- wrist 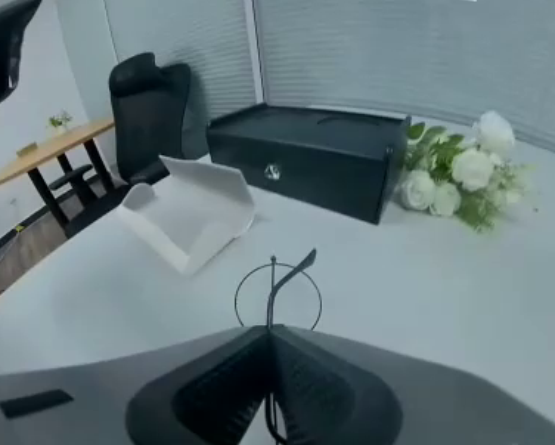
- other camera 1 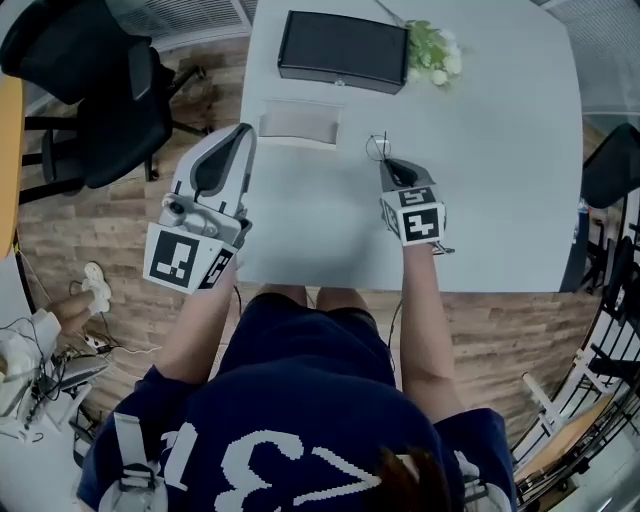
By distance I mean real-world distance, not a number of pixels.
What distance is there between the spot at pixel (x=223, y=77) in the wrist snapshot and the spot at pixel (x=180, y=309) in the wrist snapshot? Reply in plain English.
Roughly 959 mm.
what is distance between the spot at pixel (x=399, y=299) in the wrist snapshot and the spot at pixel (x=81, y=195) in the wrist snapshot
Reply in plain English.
It comes to 1346 mm.
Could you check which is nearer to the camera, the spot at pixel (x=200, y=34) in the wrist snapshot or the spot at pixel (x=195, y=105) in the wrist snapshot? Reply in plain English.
The spot at pixel (x=200, y=34) in the wrist snapshot is in front.
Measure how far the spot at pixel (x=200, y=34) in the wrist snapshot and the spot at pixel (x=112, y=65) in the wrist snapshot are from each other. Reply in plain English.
Just about 895 mm.
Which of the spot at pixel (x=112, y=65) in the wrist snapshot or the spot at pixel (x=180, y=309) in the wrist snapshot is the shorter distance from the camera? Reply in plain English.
The closer one is the spot at pixel (x=180, y=309) in the wrist snapshot.
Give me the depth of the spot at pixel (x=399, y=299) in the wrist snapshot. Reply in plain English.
Depth: 179 mm.
